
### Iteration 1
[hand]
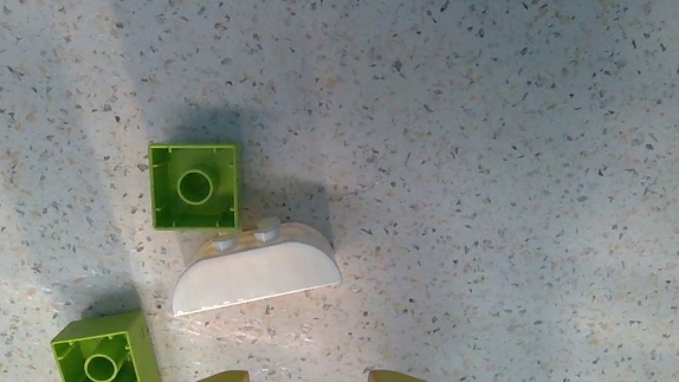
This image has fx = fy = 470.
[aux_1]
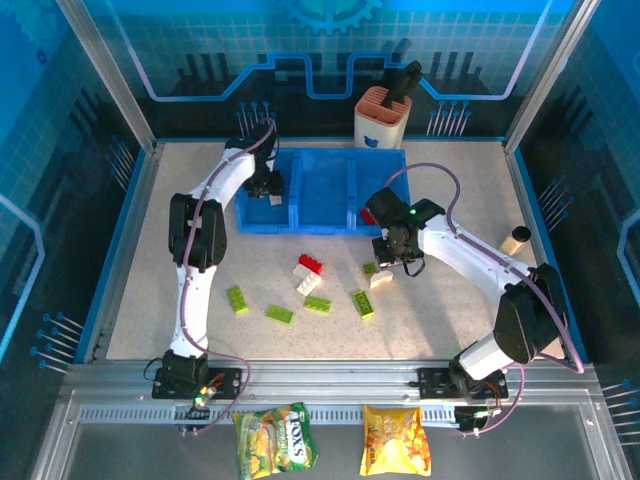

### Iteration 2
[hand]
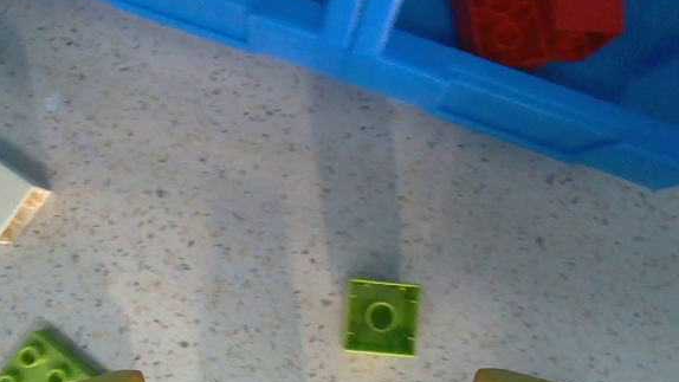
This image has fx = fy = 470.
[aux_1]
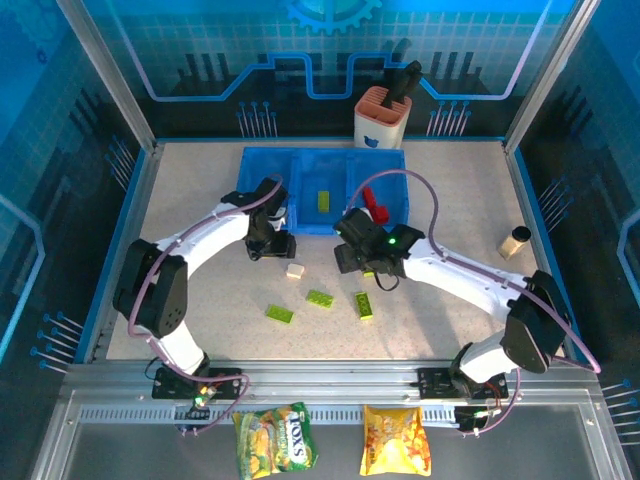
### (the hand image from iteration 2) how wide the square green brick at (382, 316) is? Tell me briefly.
roughly 32 millimetres

